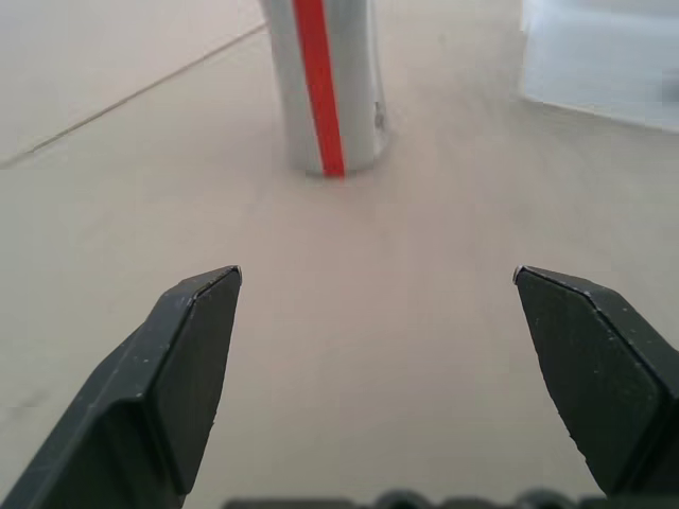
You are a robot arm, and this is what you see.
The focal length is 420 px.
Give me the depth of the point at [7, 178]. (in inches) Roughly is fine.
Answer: 8
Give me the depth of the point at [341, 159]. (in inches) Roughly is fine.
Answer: 8
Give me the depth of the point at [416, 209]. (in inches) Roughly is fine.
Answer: 7
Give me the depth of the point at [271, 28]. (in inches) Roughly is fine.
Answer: 6
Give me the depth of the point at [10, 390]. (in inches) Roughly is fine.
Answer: 5
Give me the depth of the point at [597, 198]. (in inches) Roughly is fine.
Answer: 6
